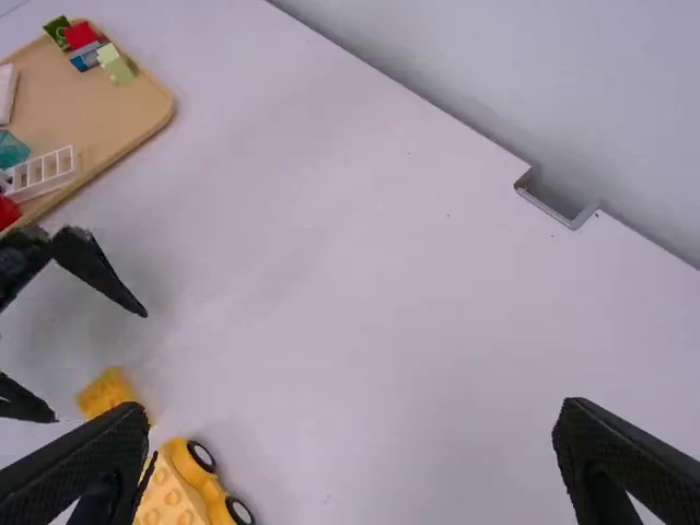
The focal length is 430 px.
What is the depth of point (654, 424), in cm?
28.3
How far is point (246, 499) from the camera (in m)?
0.30
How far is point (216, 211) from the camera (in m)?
0.41
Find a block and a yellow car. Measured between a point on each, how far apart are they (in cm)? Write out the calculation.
Block: pixel (81, 35), depth ~ 51.7 cm
Yellow car: pixel (183, 494), depth ~ 26.7 cm
Difference across the image ~ 48.0 cm
Depth difference = 51.7 - 26.7 = 25.0 cm
Total distance = sqrt(difference across the image**2 + depth difference**2) = sqrt(48.0**2 + 25.0**2) = 54.1 cm
